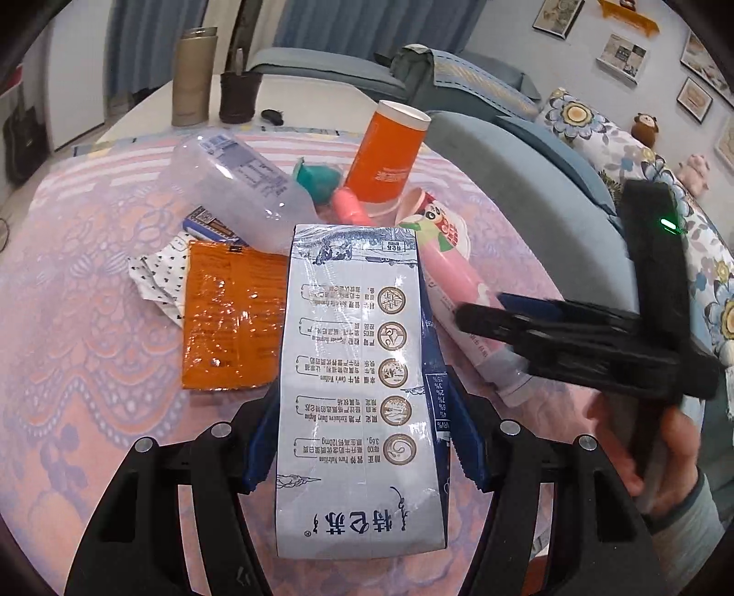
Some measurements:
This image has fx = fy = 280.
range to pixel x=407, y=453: 0.086 m
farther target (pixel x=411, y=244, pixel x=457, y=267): pixel x=457, y=267
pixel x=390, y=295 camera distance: 0.111 m
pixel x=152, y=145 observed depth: 0.275 m
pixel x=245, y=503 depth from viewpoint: 0.112 m
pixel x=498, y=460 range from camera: 0.066 m
